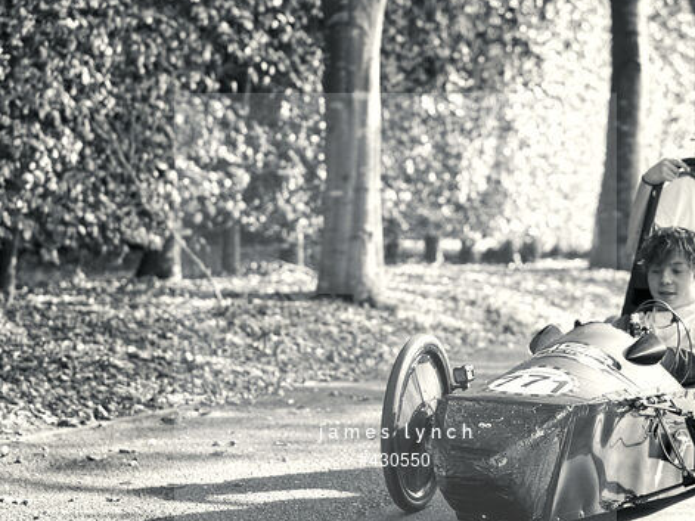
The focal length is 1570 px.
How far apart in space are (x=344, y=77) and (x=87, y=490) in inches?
269

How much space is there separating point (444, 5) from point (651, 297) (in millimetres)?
11970

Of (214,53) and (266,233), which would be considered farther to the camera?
(266,233)

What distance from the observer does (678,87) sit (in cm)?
2939

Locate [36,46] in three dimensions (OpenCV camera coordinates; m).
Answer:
(-2.28, -1.56, 11.62)

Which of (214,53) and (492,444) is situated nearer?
(492,444)

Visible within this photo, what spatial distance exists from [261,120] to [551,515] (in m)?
10.4

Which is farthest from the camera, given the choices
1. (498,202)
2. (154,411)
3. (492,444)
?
(498,202)

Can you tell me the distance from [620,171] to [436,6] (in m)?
3.10

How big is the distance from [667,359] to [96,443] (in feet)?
10.2

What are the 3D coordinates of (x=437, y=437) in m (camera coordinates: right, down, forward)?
(0.34, 0.67, 5.93)

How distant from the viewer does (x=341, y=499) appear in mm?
7003

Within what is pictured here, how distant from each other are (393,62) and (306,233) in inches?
95.2

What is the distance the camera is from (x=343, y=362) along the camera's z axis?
446 inches

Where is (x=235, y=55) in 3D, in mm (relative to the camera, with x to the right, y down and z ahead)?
(-1036, -1897, 14651)

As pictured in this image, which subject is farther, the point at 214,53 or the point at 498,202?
the point at 498,202

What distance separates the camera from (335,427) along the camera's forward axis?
8.92 meters

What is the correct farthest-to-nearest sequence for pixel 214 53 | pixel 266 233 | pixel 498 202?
pixel 498 202 > pixel 266 233 > pixel 214 53

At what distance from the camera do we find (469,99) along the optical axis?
19.7 meters

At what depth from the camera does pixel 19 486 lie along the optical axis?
707cm

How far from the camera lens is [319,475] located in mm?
7523

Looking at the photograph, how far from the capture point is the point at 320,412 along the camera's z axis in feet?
30.8

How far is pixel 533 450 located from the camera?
5704 mm
